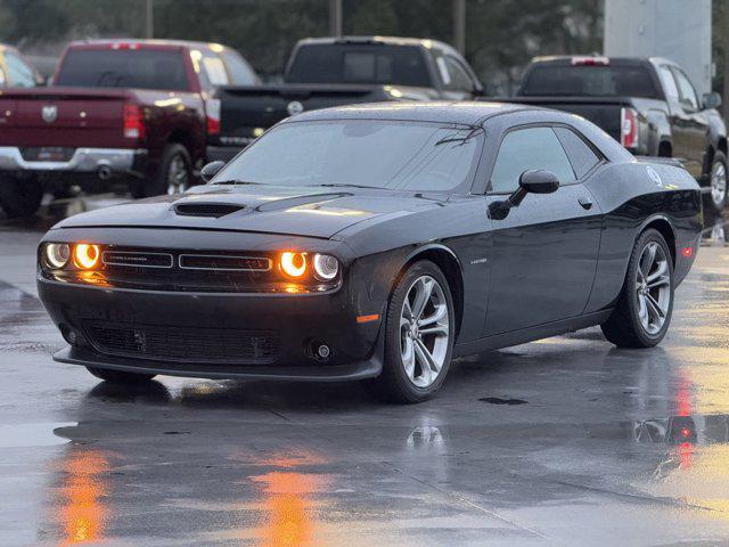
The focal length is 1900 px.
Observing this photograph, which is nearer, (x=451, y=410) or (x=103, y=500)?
(x=103, y=500)

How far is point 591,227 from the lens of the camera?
33.7 feet

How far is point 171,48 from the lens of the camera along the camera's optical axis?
72.9 ft

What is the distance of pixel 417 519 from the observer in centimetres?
640

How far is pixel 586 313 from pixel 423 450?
2845mm

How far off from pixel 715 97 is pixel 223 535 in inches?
652

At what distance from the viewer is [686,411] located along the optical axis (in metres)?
8.71

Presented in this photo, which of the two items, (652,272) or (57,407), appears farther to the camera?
(652,272)

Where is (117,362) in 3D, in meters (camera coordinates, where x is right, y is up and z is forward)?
(-1.15, -0.42, 8.88)

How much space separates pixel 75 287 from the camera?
8.84 meters

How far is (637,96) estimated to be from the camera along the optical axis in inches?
840

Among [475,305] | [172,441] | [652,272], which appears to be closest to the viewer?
[172,441]

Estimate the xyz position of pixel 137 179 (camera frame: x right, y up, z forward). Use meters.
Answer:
(-2.40, 0.99, 20.02)

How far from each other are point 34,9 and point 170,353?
42924 mm

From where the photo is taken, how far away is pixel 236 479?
705 cm

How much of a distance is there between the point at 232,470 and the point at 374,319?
1497mm

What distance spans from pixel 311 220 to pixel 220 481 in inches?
75.5

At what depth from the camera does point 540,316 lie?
9828 millimetres

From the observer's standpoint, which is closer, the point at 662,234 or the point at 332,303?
the point at 332,303

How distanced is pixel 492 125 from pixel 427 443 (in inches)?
104

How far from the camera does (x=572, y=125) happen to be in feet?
35.3

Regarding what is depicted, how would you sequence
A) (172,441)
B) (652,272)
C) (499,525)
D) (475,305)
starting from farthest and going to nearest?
(652,272)
(475,305)
(172,441)
(499,525)

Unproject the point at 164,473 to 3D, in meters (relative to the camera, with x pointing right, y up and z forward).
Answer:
(-0.75, -0.75, 7.14)
